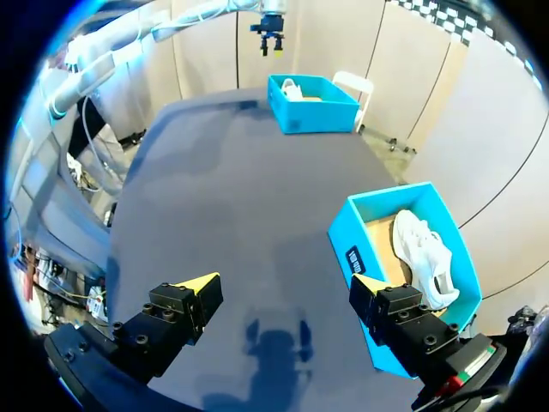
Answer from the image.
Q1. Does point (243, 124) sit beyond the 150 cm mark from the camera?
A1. No

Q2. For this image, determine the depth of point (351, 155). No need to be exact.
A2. Along the camera's viewing axis, point (351, 155) is 60 cm out.

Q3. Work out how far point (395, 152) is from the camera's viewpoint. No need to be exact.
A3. The depth of point (395, 152) is 203 cm.

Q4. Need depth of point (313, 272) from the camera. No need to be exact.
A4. Relative to the camera, point (313, 272) sits at a depth of 38 cm.

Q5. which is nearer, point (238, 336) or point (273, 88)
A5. For point (238, 336) versus point (273, 88), closer to the camera is point (238, 336).

